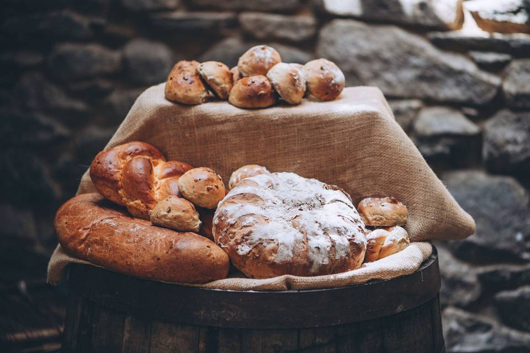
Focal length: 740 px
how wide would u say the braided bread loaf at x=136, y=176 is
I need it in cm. roughly 12.0 centimetres
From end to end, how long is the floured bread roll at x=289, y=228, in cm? roughly 23.2 centimetres
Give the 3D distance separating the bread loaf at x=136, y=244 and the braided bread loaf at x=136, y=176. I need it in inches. roughly 5.5 inches
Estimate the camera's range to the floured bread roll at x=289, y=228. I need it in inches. roughly 43.7 inches
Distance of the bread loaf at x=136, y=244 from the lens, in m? roughly 1.109 metres
